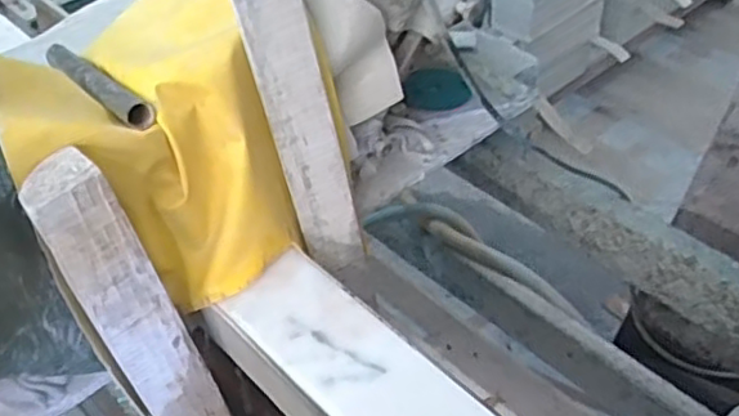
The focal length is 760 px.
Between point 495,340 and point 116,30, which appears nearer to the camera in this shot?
point 116,30

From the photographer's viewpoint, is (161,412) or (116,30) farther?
(116,30)

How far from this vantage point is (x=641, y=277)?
1.256 metres

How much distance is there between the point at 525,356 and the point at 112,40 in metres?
1.164

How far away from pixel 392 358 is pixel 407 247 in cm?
100.5

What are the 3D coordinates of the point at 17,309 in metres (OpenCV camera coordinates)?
(-0.283, 0.080, 0.569)

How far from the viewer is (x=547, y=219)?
1342 millimetres

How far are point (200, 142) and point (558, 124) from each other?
50.88 inches

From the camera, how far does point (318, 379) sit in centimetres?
64.6

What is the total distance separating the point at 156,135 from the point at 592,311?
133.1 centimetres

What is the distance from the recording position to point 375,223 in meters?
1.739

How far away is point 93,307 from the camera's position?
1.956ft

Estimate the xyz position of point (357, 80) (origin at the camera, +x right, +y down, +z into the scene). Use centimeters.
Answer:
(-1.6, -12.7, 79.1)

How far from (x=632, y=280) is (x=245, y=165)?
799 millimetres

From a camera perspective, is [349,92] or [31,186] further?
[349,92]

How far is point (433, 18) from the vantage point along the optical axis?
0.824 metres

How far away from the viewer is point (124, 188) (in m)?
0.636

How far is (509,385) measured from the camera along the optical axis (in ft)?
5.263

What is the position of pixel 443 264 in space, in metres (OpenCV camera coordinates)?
(0.146, 0.119, 1.591)

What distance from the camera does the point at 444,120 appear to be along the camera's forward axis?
3.328 ft

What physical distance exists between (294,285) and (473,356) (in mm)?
1005

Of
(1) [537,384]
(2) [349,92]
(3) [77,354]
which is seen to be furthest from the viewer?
(1) [537,384]

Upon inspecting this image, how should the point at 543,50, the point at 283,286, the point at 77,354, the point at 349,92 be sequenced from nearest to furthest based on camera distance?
1. the point at 77,354
2. the point at 283,286
3. the point at 349,92
4. the point at 543,50
